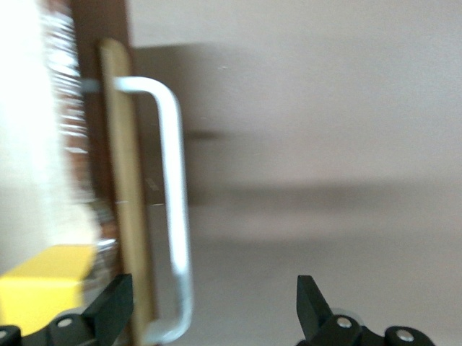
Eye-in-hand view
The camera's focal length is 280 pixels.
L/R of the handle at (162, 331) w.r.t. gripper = left
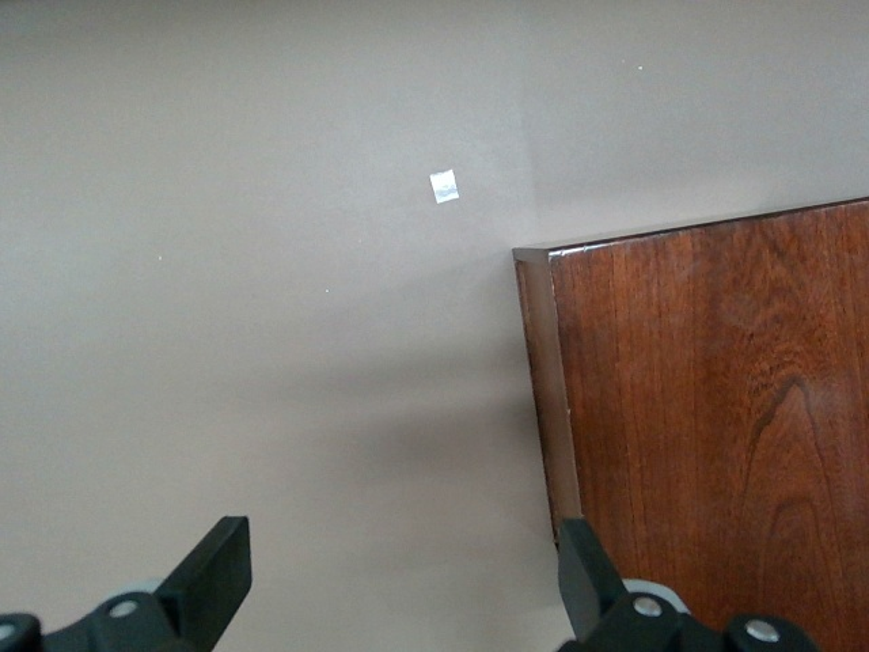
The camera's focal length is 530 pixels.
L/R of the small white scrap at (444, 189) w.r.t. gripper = right
